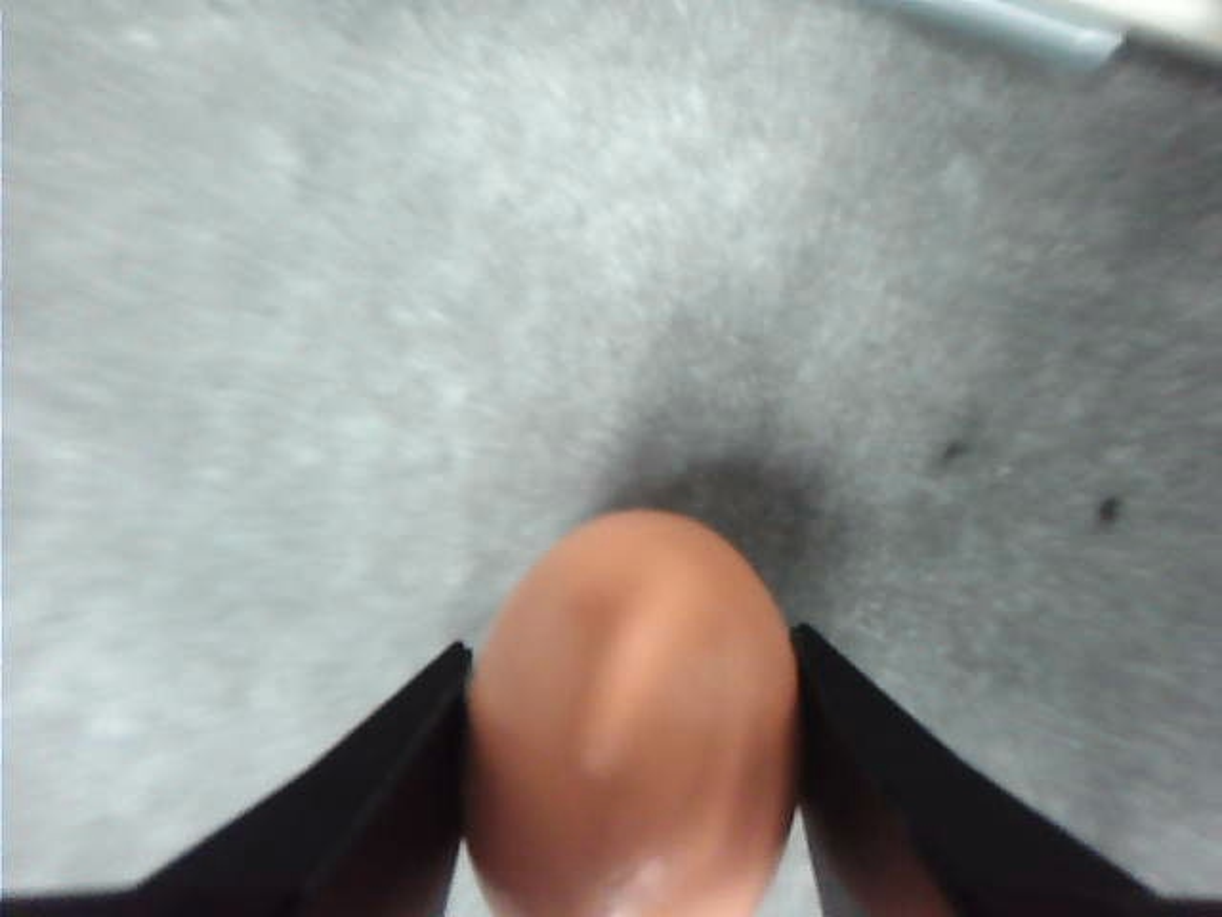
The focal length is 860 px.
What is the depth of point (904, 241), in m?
0.135
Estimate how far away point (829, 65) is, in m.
0.137
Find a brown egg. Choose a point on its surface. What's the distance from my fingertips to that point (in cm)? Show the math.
Where the fingertips would meet: at (633, 662), depth ≈ 12.3 cm
Brown egg: at (634, 753), depth ≈ 8.3 cm
Forward = object depth - fingertip depth = 8.3 - 12.3 = -4.0 cm
Right of the fingertips ≈ 0.0 cm
Down from the fingertips ≈ -0.1 cm
Total distance = sqrt(forward^2 + right^2 + down^2) = sqrt((-4.0)^2 + 0.0^2 + (-0.1)^2) = 4.0 cm
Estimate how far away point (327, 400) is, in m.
0.147
